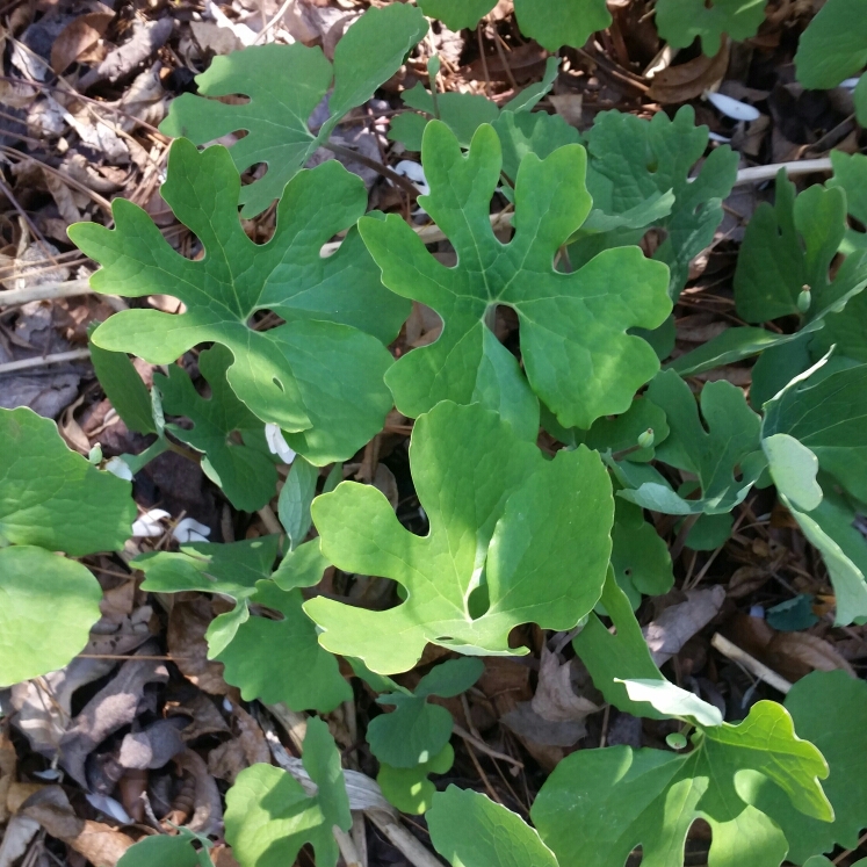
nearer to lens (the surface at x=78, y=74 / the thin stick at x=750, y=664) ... The thin stick at x=750, y=664
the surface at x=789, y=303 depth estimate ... 16 inches
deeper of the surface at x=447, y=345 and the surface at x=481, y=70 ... The surface at x=481, y=70
